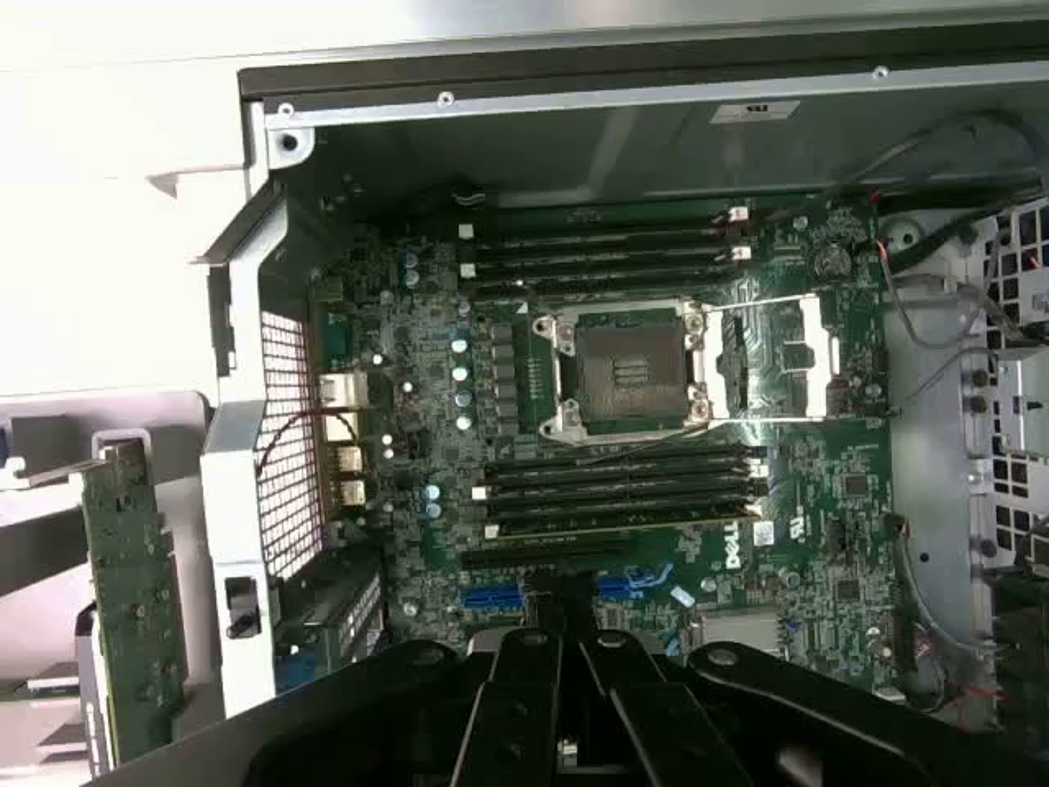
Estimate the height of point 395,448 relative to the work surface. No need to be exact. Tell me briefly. Measured up from the work surface, point 395,448 is at 15 millimetres.
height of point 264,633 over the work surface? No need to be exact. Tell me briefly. Point 264,633 is 161 millimetres above the work surface.
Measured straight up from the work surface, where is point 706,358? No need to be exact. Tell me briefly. Measured up from the work surface, point 706,358 is at 20 millimetres.
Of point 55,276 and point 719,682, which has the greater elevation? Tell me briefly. Of point 55,276 and point 719,682, point 719,682 is higher.
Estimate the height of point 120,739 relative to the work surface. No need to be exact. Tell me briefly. Measured up from the work surface, point 120,739 is at 71 millimetres.
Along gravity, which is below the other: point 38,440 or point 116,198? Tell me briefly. The one that's lower is point 116,198.
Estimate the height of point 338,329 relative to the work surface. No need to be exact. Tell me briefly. Measured up from the work surface, point 338,329 is at 25 millimetres.
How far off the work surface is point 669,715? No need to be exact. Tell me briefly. Point 669,715 is 281 millimetres above the work surface.
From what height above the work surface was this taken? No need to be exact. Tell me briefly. The lens's height over the work surface is 364 millimetres.
